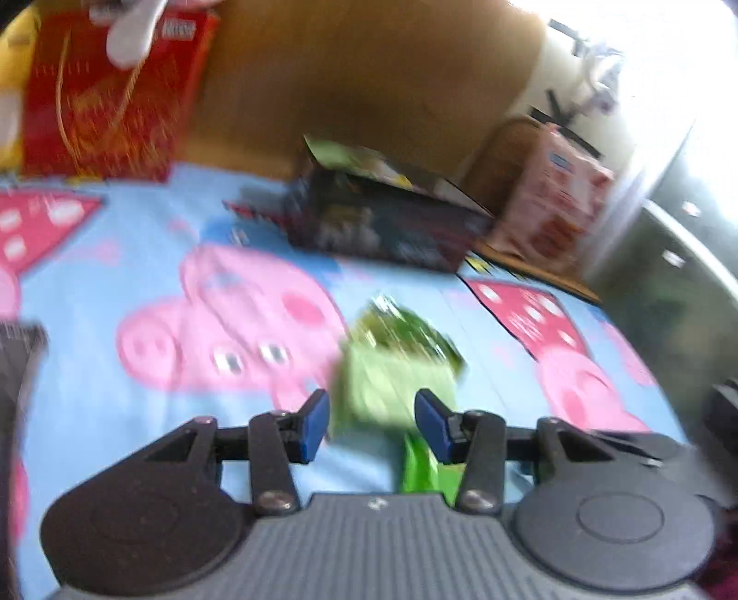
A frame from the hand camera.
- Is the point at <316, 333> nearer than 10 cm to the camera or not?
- Nope.
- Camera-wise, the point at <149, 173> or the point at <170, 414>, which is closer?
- The point at <170, 414>.
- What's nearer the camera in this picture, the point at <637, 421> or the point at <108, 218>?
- The point at <108, 218>.
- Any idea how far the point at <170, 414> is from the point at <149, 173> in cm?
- 28.5 cm.
